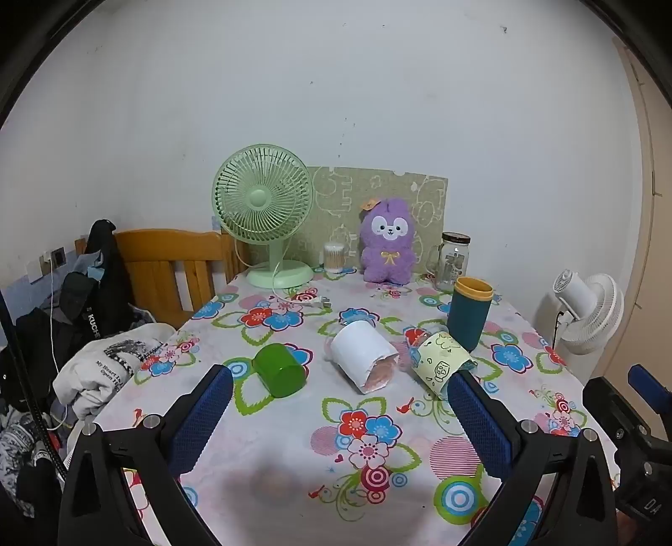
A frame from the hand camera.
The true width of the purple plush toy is 13 centimetres.
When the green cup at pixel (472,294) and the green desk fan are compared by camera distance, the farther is the green desk fan.
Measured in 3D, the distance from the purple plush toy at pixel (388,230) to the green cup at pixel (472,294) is 32 centimetres.
